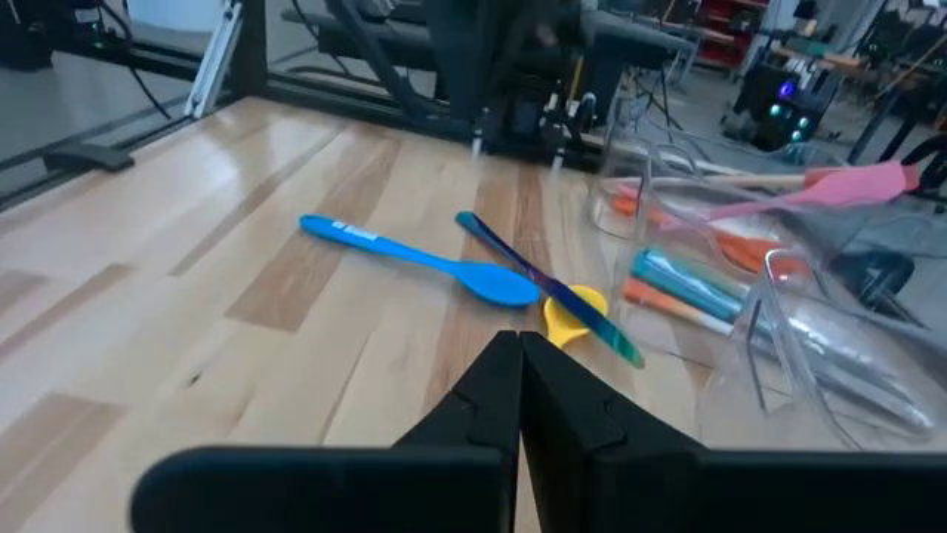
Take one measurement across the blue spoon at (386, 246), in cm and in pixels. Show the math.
Real span ≈ 19.9 cm
Edges: (300, 218), (537, 297)
Span in the image = √((537 − 300)² + (297 − 218)²) = 250 px
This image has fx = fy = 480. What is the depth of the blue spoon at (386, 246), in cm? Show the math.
Distance = focal length × real span / span in the image = 480 × 19.9 / 250 = 38.2 cm
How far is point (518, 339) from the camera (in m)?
0.100
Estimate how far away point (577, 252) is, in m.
0.454
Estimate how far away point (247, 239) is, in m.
0.368
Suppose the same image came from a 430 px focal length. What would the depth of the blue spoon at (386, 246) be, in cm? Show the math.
Distance = focal length × real span / span in the image = 430 × 19.9 / 250 = 34.2 cm
